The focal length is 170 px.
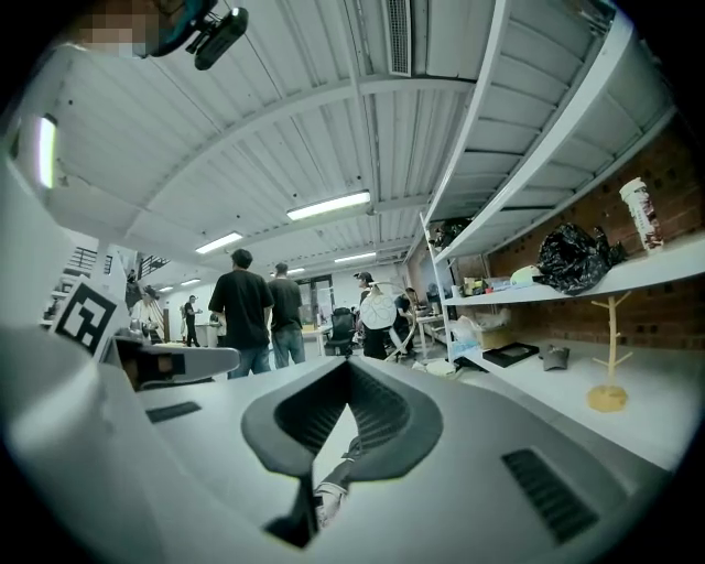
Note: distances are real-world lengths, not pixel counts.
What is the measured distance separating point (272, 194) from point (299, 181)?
1.622 feet

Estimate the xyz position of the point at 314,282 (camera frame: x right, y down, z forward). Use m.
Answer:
(-1.129, 0.145, 5.075)

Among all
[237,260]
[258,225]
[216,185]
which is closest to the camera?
[237,260]

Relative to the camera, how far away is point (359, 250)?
4.766m

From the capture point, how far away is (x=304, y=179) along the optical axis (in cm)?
208.6

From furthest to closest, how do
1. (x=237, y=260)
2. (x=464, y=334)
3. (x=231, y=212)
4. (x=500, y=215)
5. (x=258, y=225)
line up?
(x=258, y=225) → (x=231, y=212) → (x=237, y=260) → (x=464, y=334) → (x=500, y=215)

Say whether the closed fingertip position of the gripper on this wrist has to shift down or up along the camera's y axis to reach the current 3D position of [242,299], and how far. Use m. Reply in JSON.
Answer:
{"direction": "down", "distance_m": 0.138}

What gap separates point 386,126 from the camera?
1.424m

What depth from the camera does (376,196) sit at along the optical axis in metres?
2.670

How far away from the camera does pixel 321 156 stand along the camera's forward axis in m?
1.764

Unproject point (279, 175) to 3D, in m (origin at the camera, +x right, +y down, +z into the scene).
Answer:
(-0.962, -1.372, 1.932)

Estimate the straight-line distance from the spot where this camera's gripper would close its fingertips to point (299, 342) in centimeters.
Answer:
204.3

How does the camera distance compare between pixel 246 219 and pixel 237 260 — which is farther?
pixel 246 219

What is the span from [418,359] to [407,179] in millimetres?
2957

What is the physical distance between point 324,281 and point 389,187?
10.781 ft

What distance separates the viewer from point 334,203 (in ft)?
6.891

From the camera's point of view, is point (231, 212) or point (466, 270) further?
point (231, 212)

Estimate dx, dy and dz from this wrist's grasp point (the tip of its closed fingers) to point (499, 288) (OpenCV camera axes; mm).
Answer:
(904, 9, 703)

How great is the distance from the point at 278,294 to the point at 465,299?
1886mm

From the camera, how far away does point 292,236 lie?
3.658 metres

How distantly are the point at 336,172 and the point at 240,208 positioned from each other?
169.7 cm

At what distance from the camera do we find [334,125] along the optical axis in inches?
53.77

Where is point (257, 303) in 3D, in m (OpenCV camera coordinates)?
(-0.882, 0.241, 1.438)

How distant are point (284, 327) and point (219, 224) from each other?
2451mm

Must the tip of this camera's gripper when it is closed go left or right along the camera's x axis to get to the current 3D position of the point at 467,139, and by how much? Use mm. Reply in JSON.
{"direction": "right", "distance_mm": 626}

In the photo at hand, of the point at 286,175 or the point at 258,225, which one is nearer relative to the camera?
the point at 286,175

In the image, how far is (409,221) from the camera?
3.709 metres
